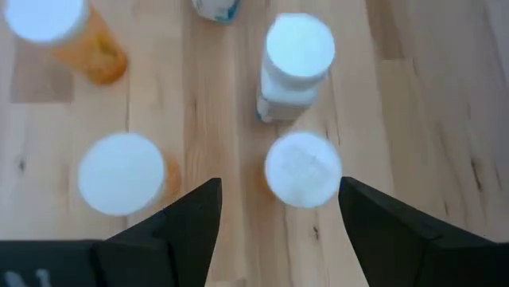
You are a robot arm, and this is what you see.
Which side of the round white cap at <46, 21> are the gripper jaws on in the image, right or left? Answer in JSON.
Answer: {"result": "right"}
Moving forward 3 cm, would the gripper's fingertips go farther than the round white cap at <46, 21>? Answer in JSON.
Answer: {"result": false}
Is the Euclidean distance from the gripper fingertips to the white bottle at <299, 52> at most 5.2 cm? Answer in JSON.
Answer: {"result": false}
